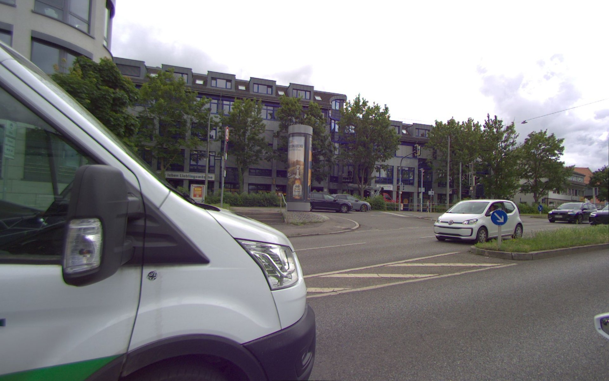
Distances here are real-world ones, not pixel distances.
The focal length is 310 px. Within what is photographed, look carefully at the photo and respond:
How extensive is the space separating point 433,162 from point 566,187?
3435 centimetres

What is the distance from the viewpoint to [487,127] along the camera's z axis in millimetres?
48255

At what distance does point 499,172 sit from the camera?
4713 cm

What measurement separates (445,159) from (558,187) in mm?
20689

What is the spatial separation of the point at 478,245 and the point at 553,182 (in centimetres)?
5503

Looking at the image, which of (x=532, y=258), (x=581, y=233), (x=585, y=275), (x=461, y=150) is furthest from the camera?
(x=461, y=150)

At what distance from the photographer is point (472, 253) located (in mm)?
7816

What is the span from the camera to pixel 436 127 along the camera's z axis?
45710 mm

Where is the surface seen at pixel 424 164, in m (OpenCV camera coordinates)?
(19.11, -4.38, 50.60)

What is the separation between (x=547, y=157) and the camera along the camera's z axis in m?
51.2

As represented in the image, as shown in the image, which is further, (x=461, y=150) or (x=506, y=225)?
(x=461, y=150)

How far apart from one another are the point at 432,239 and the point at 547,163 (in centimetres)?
5018

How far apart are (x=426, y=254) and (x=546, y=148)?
171ft

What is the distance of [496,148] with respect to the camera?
48.2 meters

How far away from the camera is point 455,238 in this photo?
36.5ft

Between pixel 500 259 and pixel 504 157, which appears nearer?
pixel 500 259

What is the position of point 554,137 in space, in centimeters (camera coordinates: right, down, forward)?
(3932, -852, 4953)

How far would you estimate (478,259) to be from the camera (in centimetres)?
730

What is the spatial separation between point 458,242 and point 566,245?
2734 mm

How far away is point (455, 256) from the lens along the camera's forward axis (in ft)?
24.7

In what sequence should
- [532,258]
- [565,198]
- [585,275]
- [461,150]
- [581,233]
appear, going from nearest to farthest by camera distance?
[585,275] → [532,258] → [581,233] → [461,150] → [565,198]

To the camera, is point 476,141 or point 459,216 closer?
point 459,216

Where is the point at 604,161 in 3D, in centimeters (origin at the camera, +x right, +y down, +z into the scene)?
(5267, -539, 5523)
